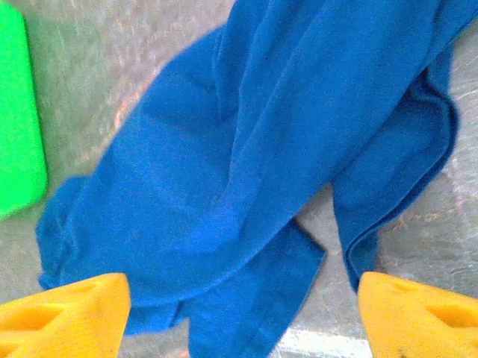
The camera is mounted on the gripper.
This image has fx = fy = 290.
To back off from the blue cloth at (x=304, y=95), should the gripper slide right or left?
left
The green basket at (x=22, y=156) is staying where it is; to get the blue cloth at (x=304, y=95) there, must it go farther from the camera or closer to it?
farther
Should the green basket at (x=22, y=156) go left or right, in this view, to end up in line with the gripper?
right
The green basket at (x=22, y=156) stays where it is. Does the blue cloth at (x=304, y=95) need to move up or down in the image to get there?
down
